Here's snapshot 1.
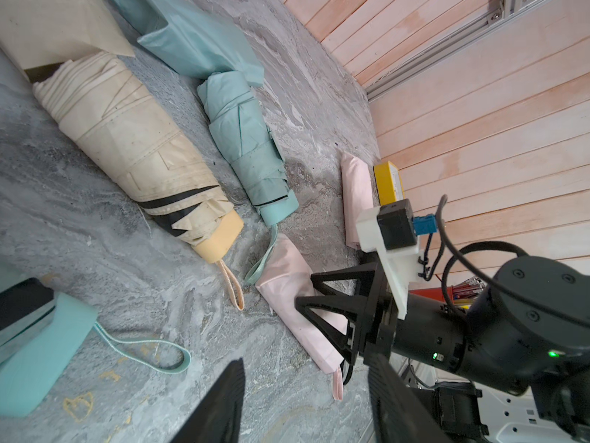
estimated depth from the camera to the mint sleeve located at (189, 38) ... 23 centimetres.
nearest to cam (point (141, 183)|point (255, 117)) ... Point (141, 183).
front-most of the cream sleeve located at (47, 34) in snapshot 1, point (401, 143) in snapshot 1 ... The cream sleeve located at (47, 34) in snapshot 1.
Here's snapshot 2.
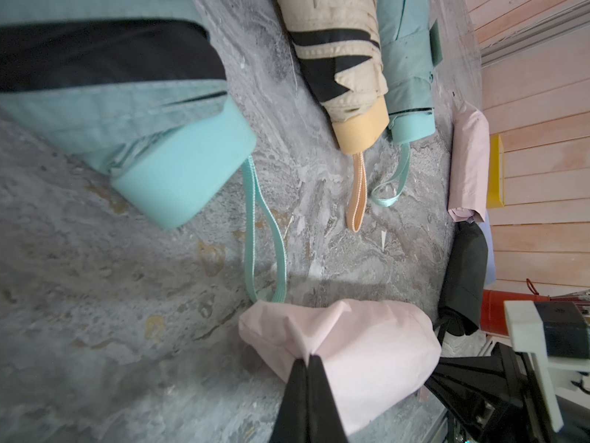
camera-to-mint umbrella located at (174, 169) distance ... 8 centimetres.
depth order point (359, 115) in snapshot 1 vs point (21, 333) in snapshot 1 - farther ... Point (359, 115) in snapshot 1.
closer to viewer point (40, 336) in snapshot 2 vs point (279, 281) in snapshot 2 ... Point (40, 336) in snapshot 2.
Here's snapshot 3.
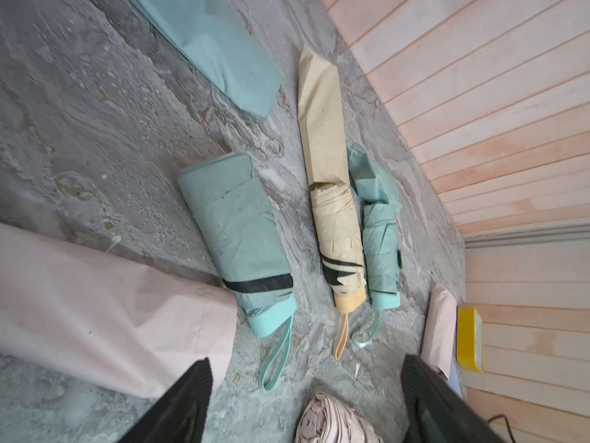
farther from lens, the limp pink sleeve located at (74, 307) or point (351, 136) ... Point (351, 136).
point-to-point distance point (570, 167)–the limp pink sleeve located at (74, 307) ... 89 centimetres.
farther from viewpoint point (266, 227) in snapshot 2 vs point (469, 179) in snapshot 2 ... Point (469, 179) in snapshot 2.
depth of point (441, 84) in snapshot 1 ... 70 centimetres.
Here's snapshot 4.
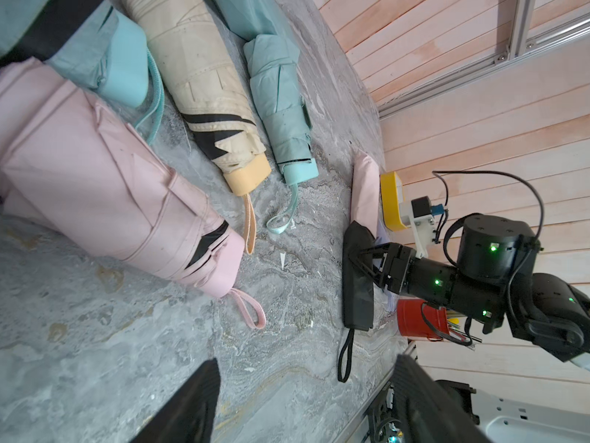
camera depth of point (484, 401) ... 39 centimetres.
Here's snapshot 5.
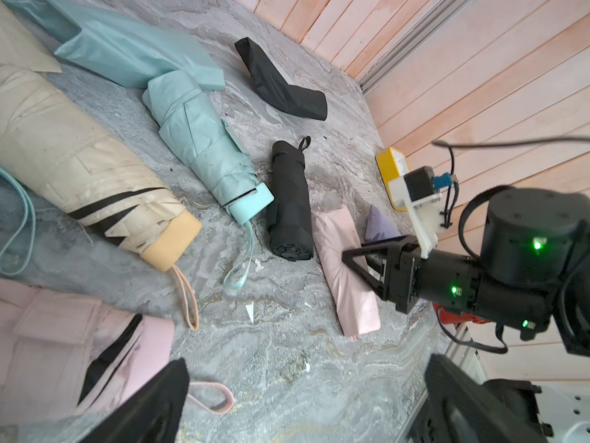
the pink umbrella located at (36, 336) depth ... 13 centimetres.
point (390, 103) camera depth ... 75 centimetres.
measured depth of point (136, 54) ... 24 centimetres.
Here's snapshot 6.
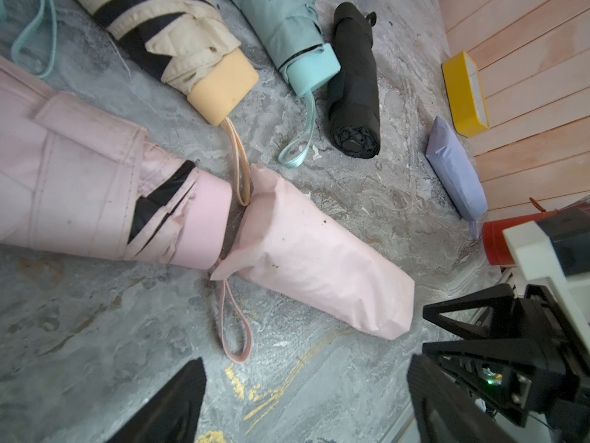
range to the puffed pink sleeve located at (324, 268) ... 17 centimetres.
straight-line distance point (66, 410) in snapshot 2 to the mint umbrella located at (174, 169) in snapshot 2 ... 8 centimetres.
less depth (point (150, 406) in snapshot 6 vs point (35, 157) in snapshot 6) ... Point (150, 406) in snapshot 6.
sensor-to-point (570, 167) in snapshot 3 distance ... 55 centimetres.
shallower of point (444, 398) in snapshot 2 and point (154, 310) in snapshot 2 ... Point (154, 310) in snapshot 2.
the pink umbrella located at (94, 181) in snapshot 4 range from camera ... 12 centimetres.
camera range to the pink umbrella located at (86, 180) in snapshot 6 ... 10 centimetres.
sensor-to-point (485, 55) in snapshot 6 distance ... 58 centimetres.
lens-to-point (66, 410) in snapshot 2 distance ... 8 centimetres.
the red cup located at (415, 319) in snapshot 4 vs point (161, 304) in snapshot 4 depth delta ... 42 centimetres.
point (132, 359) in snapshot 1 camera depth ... 18 centimetres.
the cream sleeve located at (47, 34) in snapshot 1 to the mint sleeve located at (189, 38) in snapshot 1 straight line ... 10 centimetres.
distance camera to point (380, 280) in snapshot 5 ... 30 centimetres.
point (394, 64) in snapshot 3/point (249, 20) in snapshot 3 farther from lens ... Point (394, 64) in snapshot 3.
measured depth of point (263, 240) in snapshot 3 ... 22 centimetres.
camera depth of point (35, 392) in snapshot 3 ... 15 centimetres.
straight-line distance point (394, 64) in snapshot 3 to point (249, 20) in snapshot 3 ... 31 centimetres.
